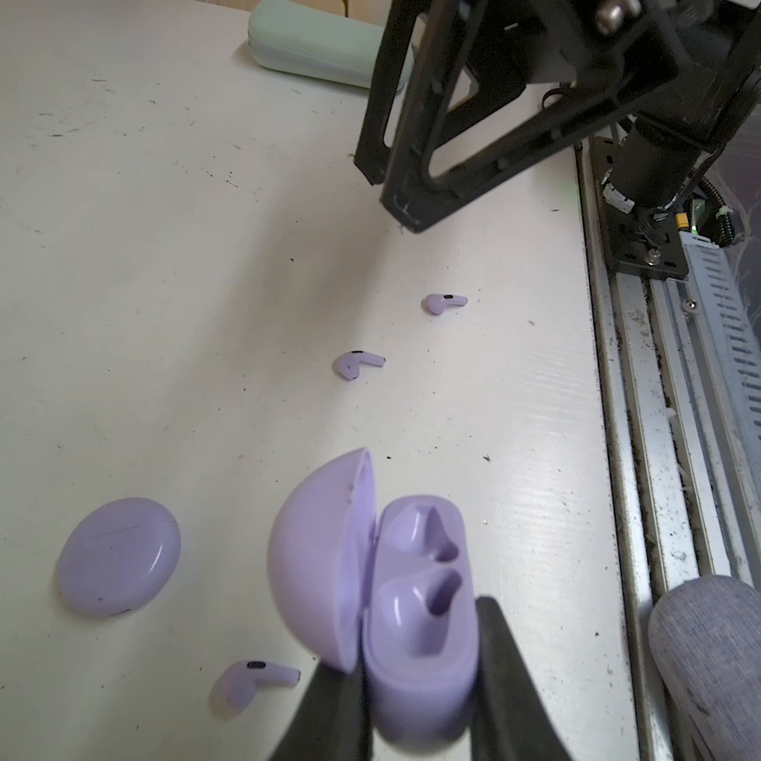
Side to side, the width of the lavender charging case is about 4.6 cm.
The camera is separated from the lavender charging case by 7.7 cm.
